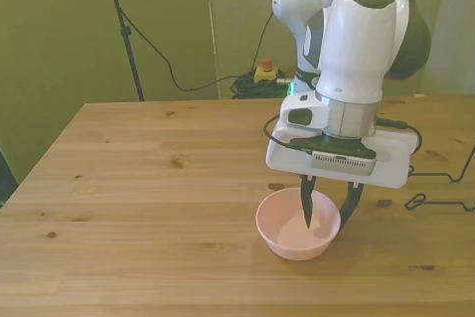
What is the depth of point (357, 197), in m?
0.566
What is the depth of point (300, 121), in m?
0.515
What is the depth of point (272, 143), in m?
0.546
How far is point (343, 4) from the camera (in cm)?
45.7
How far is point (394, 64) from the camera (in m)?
0.551
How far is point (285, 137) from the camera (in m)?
0.543
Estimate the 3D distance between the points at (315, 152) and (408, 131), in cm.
12.7
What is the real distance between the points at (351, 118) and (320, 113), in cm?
3.9
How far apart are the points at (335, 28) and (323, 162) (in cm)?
18.5
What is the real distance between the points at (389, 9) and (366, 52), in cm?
5.5
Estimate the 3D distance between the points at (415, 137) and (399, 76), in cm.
9.8
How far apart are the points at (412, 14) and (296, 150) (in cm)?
25.4
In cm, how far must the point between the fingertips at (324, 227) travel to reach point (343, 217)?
4.1
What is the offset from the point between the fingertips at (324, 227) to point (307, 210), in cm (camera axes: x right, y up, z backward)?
-2.9, 3.0, 1.9
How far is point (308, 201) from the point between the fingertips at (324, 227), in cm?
5.9
